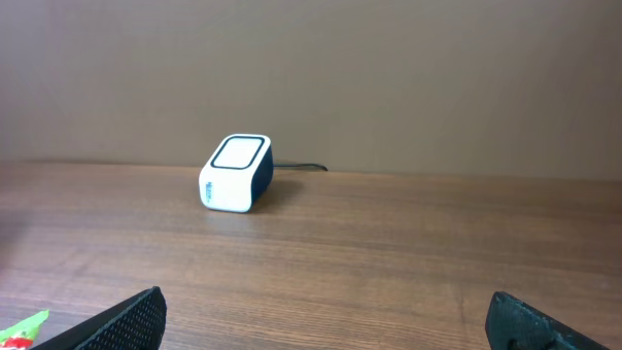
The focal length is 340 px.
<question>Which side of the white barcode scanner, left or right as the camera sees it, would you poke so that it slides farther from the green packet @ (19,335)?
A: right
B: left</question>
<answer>B: left</answer>
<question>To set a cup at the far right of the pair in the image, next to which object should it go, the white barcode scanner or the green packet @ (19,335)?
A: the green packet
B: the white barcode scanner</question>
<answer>B: the white barcode scanner</answer>
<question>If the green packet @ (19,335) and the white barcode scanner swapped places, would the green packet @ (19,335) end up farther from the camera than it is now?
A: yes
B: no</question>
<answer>A: yes</answer>
